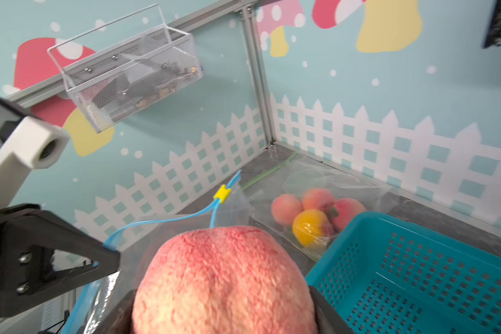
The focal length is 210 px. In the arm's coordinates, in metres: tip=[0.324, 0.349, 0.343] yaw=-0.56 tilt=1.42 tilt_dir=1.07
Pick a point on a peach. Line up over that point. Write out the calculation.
Peach: pixel (222, 305)
Spot straight below the gripper: (222, 308)
Error right in the image ≈ 0.008 m
Error up in the image ≈ -0.014 m
Image right, in the arm's axes = (cos(yaw), sin(yaw)) = (cos(-0.56), sin(-0.56)) = (0.847, -0.531)
Image up, in the arm's axes = (-sin(yaw), cos(yaw)) = (0.531, 0.847)
Move = error right × image right + error up × image up = 0.008 × (0.847, -0.531) + (-0.014) × (0.531, 0.847) = (-0.001, -0.016) m
Target = tip + move = (0.324, 0.349) + (-0.001, -0.016) = (0.323, 0.333) m
Length of the move = √((-0.001)² + (-0.016)²) = 0.016 m
Lined up before the move (within 0.02 m)? 0.016 < 0.02, so yes
